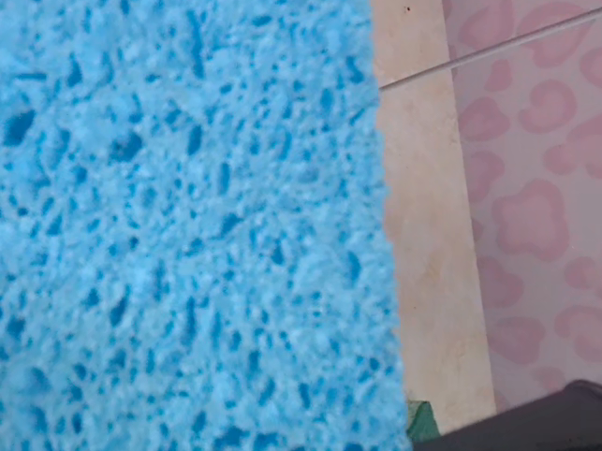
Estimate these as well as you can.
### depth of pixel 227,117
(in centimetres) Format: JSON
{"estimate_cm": 9.4}

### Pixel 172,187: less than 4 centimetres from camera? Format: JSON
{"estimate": false}

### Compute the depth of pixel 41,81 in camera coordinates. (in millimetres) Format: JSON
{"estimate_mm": 75}

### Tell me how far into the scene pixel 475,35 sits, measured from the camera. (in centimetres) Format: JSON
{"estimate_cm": 91.4}

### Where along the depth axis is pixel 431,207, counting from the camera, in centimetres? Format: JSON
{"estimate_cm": 76.5}

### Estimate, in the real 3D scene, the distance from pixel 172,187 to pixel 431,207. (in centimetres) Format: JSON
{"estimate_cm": 69.2}

